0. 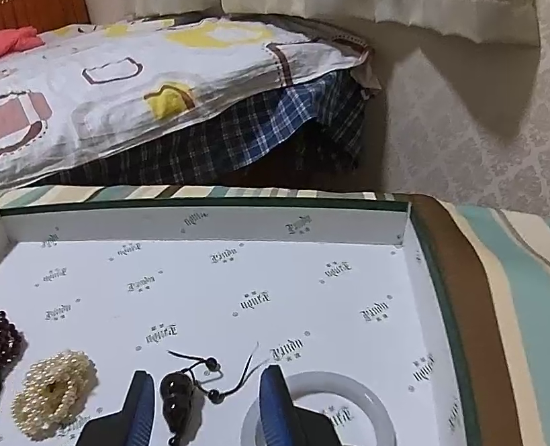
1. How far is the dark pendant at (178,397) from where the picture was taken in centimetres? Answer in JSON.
{"answer_cm": 17.1}
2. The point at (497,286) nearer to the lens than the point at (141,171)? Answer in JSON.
{"answer": true}
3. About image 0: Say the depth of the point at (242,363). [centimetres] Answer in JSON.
{"answer_cm": 20.2}
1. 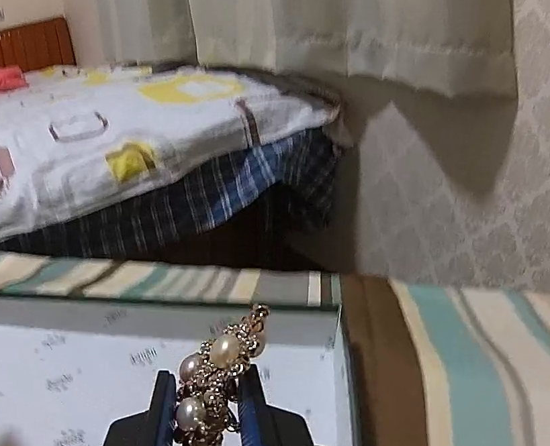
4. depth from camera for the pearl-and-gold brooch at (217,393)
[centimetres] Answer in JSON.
{"answer_cm": 10.9}
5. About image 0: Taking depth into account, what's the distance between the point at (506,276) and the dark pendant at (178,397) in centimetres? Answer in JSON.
{"answer_cm": 21.9}
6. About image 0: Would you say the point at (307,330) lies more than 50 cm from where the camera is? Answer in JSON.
{"answer": false}
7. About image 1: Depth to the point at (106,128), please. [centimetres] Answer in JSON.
{"answer_cm": 69.2}
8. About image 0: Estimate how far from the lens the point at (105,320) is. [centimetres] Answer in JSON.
{"answer_cm": 22.8}
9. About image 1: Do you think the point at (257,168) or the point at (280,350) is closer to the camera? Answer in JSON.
{"answer": "point at (280,350)"}
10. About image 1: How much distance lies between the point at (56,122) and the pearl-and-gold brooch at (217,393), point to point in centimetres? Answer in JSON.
{"answer_cm": 76.9}
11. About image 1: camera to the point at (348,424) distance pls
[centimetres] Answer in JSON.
{"answer_cm": 18.1}
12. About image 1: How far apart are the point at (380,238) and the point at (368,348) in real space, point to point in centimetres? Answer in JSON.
{"answer_cm": 67.1}
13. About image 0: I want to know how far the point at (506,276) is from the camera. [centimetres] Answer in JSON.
{"answer_cm": 24.5}
